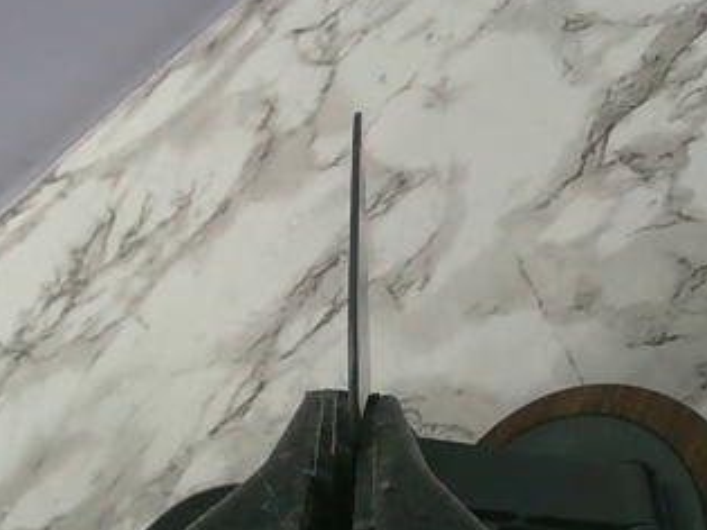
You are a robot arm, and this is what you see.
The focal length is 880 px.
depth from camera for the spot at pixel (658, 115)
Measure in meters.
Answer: It's roughly 0.292 meters from the lens.
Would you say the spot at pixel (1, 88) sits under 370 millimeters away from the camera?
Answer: No.
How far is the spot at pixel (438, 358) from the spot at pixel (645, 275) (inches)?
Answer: About 2.9 inches.
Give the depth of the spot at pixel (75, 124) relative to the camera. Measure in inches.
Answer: It's about 20.4 inches away.
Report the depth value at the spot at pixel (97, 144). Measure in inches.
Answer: Around 19.7 inches.
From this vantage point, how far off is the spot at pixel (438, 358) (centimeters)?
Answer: Its depth is about 29.7 centimeters.
